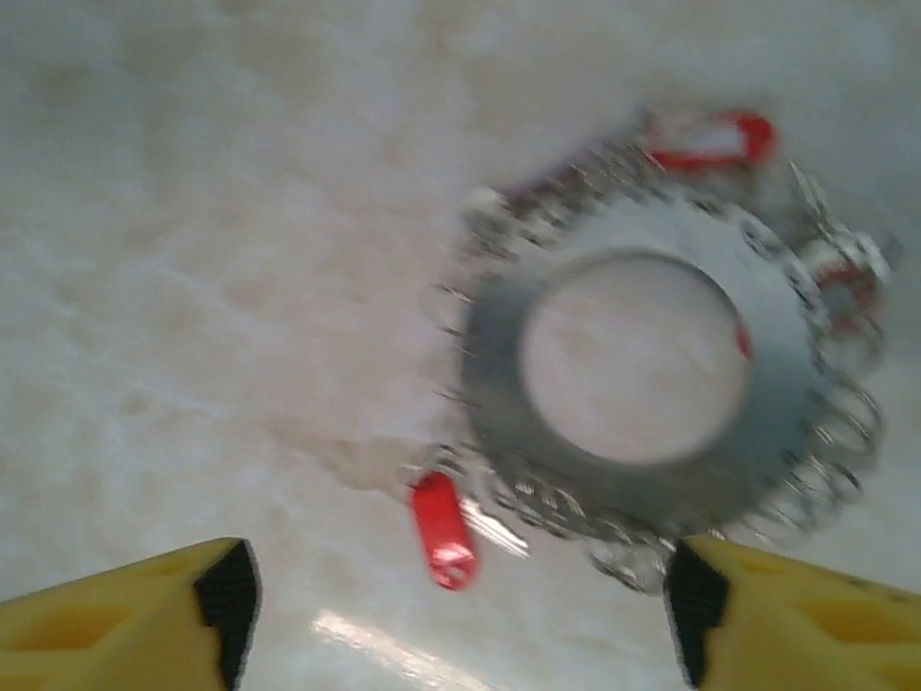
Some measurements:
A ruler laid along the red-tagged key at 433,500 would read about 49 mm.
From the lens, the red-tagged key at 433,500 is about 239 mm away.
